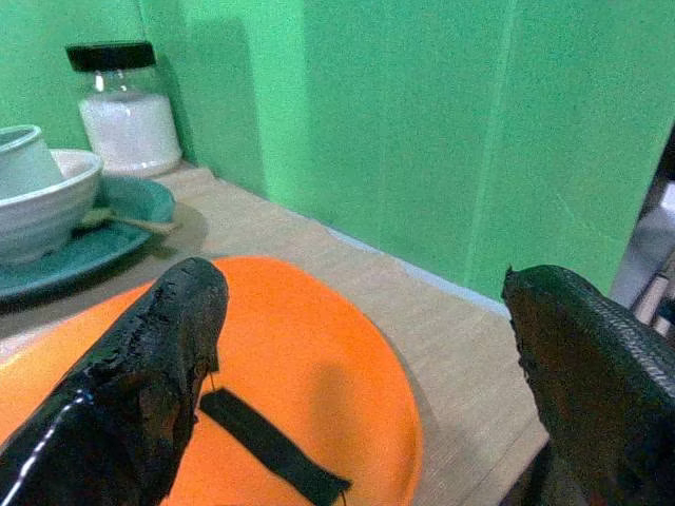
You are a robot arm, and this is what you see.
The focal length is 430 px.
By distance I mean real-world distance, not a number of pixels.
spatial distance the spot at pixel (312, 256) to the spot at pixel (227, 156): 217mm
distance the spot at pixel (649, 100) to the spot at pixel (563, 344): 166mm
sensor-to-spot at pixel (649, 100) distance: 185mm
